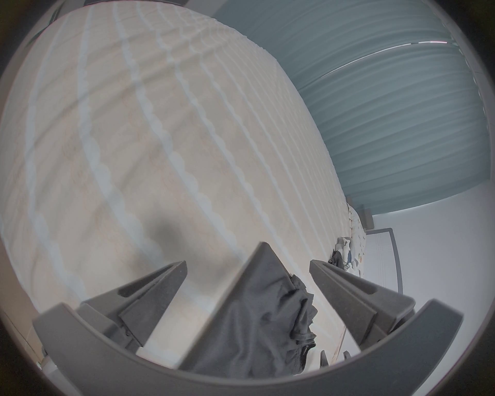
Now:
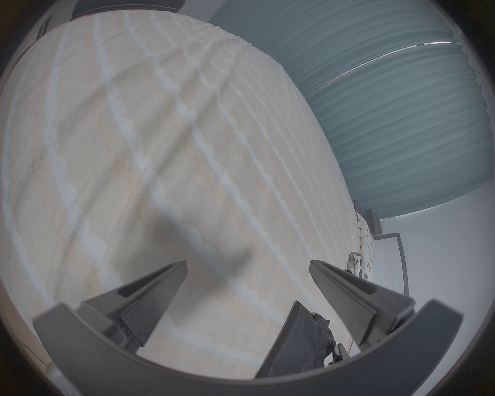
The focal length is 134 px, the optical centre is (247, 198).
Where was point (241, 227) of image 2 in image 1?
[203, 133]
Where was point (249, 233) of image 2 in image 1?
[210, 141]
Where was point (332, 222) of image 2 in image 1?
[317, 192]
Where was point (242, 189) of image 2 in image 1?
[210, 110]
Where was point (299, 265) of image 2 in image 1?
[270, 203]
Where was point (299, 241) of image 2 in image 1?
[271, 180]
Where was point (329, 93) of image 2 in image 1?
[324, 86]
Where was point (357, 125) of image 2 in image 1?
[351, 118]
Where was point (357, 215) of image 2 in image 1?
[349, 207]
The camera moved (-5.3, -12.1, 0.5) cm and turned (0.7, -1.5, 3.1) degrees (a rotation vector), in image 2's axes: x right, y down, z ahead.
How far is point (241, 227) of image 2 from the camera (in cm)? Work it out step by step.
Same point in image 1: (203, 133)
Lens distortion: too large to triangulate
Estimated depth ≈ 16.5 cm
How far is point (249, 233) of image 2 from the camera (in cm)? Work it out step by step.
Same point in image 1: (210, 141)
Lens distortion: small
With the camera's turn undone = (210, 141) rotated by (-0.7, 1.5, -3.1) degrees = (211, 145)
Disparity in y = 145 - 233 = -88 px
Pixels from centre = 145 - 198 = -53 px
Depth = (focal length * move down - pixels from centre * move ahead) / disparity = (134 * (-12.1) - (-53) * 0.5) / (-88) = (-1621.4 - (-26.5)) / (-88) = -1594.9 / (-88) = 18.1 cm
